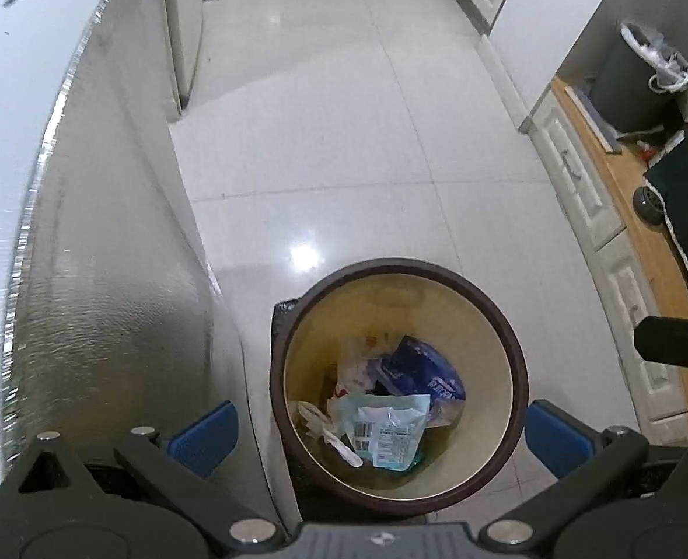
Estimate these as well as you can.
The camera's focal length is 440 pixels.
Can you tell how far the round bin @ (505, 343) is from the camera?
approx. 417 millimetres
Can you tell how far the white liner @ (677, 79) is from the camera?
approx. 769 millimetres
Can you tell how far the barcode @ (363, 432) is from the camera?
approx. 480 millimetres
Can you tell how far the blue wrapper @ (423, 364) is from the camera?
approx. 542 millimetres
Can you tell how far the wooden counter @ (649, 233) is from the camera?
approx. 869 millimetres
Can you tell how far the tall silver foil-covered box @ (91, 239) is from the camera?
approx. 216 millimetres
